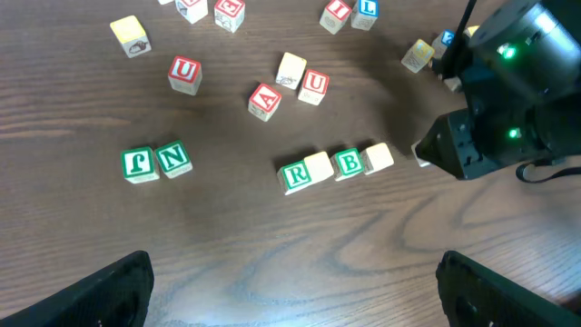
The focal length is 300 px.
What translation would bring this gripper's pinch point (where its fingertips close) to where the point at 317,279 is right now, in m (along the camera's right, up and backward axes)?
(0.030, -0.102, -0.251)

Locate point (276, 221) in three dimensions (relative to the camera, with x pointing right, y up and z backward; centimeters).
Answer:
(-1.9, -6.8, -35.3)

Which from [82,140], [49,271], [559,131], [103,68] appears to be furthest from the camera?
[103,68]

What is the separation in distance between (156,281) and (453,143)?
1.086 feet

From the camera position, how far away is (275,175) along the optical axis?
367 millimetres

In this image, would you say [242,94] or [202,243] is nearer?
[202,243]

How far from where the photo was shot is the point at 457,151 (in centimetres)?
27.6

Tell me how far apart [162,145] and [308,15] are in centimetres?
28.1

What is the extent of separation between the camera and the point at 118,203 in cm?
32.2

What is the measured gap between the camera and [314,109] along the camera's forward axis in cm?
40.1

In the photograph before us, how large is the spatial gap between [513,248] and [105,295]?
50.1cm

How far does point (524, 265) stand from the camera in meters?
0.41

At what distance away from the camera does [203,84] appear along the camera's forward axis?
0.38 m

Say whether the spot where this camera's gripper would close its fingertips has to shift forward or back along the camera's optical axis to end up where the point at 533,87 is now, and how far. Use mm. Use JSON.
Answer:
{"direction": "forward", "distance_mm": 89}

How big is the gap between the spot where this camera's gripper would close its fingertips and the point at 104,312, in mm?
52

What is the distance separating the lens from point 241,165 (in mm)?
361

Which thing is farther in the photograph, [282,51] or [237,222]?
[282,51]

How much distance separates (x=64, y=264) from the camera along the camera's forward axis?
29.7 centimetres

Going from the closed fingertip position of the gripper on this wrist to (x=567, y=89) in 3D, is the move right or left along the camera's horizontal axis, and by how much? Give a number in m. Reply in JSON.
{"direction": "right", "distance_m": 0.167}

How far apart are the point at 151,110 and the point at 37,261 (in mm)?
193

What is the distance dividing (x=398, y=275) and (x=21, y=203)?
43.0cm

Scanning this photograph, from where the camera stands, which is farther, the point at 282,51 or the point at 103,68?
the point at 282,51

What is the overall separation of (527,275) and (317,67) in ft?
1.36

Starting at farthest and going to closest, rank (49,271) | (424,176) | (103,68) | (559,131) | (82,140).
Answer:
1. (424,176)
2. (103,68)
3. (82,140)
4. (49,271)
5. (559,131)

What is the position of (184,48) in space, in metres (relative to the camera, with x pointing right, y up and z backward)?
(-0.141, 0.151, -0.384)

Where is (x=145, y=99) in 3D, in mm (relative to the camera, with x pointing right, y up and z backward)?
(-179, 78, -357)

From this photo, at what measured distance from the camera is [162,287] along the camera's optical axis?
31.1cm
